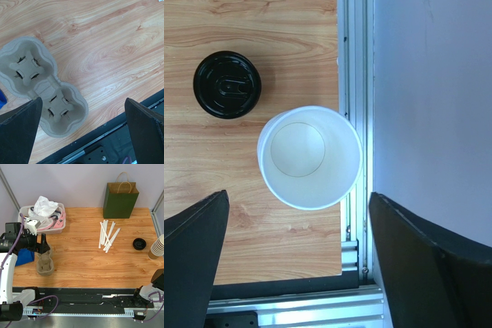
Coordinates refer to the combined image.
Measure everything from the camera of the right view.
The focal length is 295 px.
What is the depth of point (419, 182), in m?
0.357
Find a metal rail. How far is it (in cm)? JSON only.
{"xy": [352, 69], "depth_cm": 45.0}
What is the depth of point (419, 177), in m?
0.354
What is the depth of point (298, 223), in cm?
47.4
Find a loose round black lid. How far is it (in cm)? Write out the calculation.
Position in the image: (227, 85)
Opposite edges: (203, 59), (249, 111)
Apparent span = √((249 − 203)² + (111 − 59)²) = 69 px
True span ≈ 9.1 cm
Distance from the camera = focal length × true span / apparent span = 295 × 9.1 / 69 = 38.9 cm
